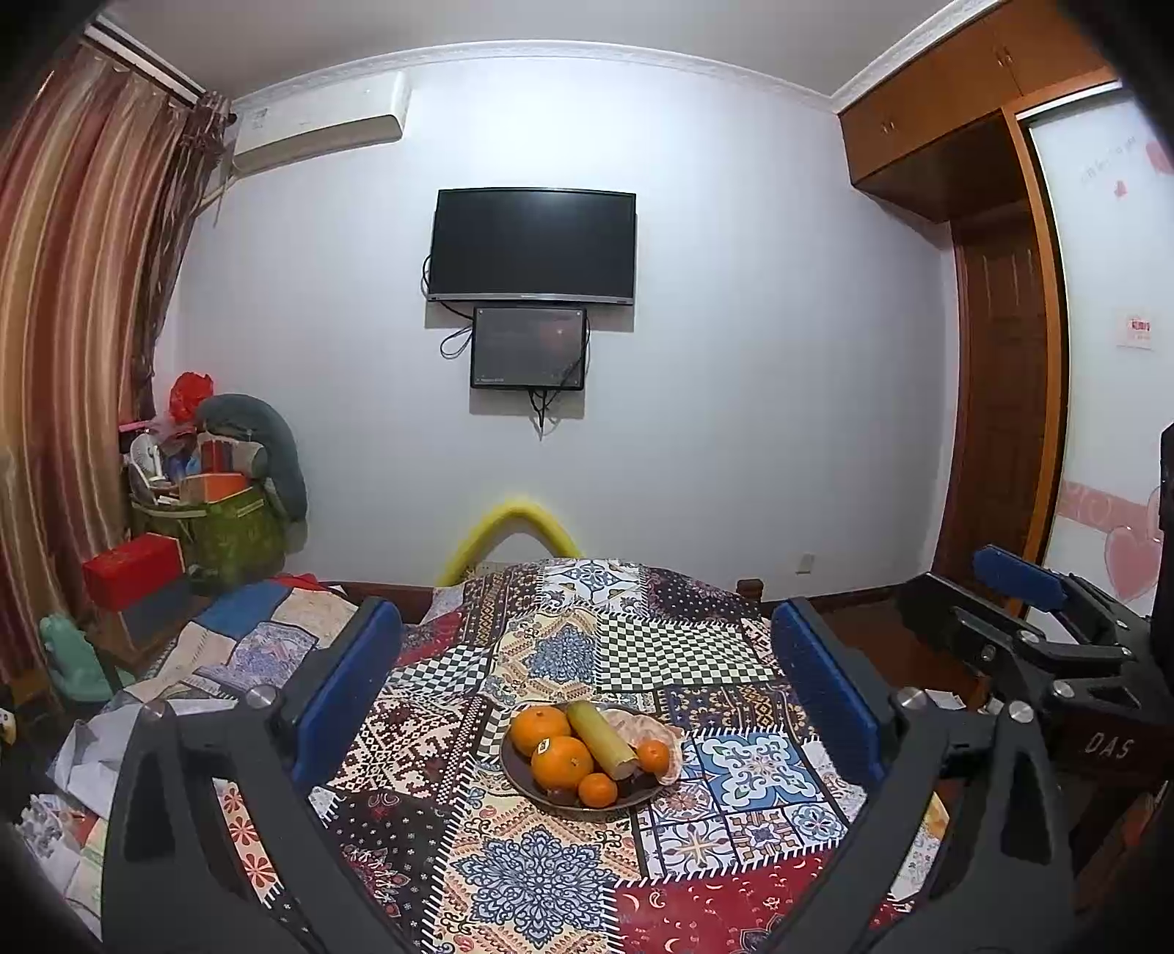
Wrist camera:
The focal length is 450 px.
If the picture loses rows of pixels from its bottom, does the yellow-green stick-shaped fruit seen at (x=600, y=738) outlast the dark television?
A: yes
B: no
B
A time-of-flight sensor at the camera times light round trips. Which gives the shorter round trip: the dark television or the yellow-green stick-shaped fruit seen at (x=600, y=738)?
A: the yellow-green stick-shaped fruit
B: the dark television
A
